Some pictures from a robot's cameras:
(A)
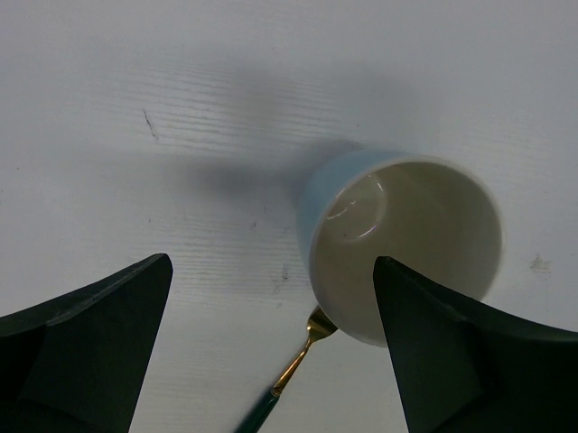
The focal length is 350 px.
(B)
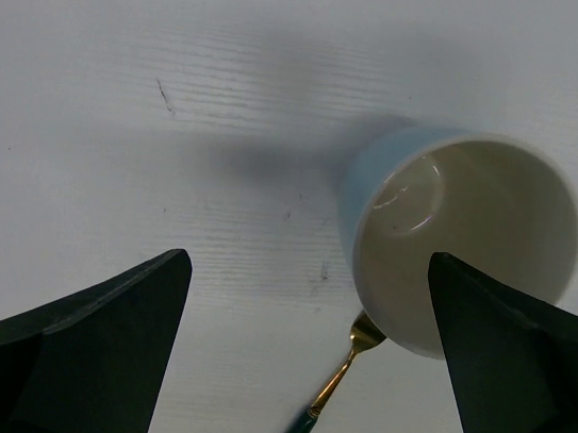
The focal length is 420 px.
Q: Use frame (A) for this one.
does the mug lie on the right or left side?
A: Right.
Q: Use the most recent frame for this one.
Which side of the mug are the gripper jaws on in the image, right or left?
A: Left.
